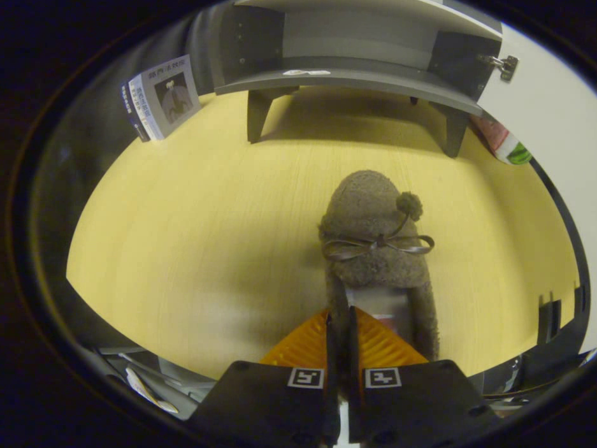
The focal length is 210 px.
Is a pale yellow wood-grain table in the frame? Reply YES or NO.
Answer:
YES.
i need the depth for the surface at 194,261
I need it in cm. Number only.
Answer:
20.8
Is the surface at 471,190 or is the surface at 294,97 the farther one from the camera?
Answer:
surface at 294,97
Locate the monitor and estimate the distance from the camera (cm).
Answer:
No monitor in this image.
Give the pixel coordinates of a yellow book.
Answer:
Not in this picture.
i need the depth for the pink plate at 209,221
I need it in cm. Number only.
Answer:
Not in view.
